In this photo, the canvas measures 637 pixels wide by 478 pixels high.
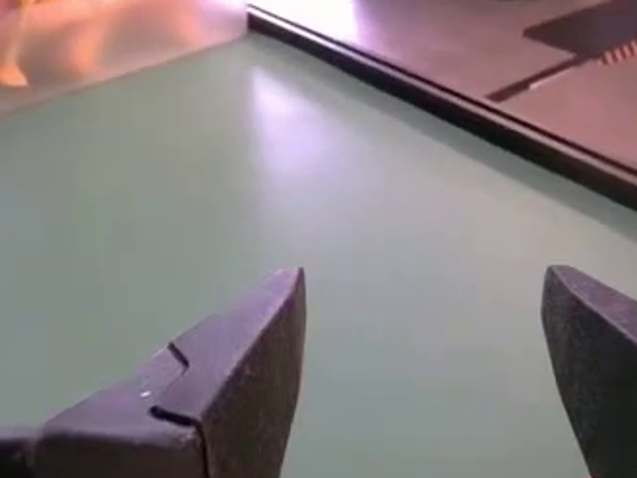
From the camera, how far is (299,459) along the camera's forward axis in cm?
22.6

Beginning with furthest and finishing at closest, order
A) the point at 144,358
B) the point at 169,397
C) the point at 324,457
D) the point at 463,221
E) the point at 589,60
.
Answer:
the point at 589,60 → the point at 463,221 → the point at 144,358 → the point at 324,457 → the point at 169,397

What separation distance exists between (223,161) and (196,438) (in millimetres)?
340

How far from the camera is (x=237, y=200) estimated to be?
0.356 m

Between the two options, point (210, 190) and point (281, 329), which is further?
point (210, 190)

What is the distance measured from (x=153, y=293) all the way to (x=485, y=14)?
288.5cm

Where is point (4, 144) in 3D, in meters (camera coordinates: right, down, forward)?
(-0.198, -0.061, 0.423)

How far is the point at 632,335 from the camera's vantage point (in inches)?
3.09

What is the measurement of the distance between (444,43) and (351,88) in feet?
7.564

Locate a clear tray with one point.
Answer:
[57,43]

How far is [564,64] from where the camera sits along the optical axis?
2374 mm

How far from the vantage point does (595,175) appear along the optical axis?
329mm

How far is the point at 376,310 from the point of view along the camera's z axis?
27.9 cm

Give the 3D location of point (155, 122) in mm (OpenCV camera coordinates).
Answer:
(-108, -78, 438)

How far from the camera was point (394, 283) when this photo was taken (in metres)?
0.292

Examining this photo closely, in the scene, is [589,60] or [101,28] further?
[589,60]

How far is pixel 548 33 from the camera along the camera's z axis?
2635 millimetres

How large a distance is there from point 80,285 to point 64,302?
12 millimetres
